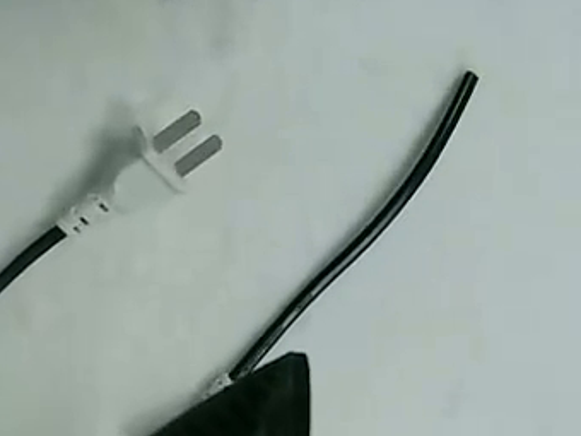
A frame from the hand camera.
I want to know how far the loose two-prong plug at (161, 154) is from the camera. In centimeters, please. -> 23.5 cm.
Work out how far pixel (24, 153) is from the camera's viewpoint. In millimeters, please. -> 241 mm.
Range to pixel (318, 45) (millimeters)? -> 255 mm.
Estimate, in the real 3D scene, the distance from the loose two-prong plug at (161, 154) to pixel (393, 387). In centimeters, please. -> 11.7 cm.
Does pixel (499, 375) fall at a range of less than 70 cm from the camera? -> Yes.
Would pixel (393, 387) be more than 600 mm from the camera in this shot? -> No.
